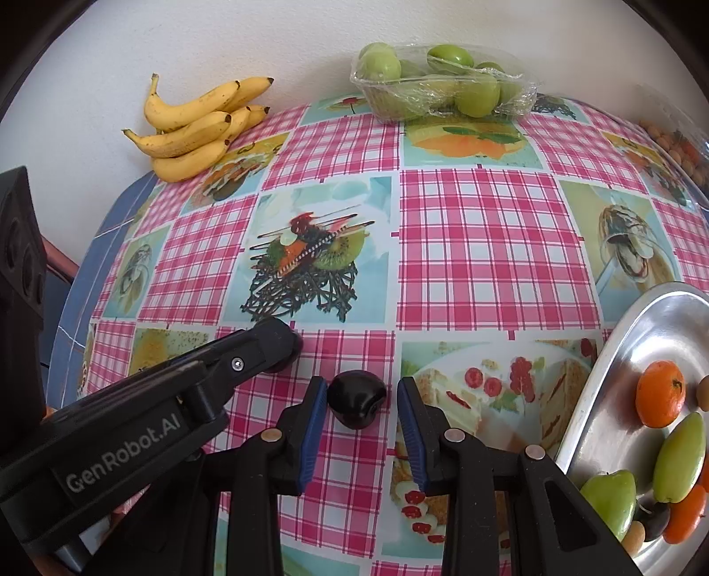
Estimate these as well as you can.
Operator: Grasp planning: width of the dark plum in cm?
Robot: about 2.5 cm
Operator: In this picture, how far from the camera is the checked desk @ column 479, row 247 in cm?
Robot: about 14.8 cm
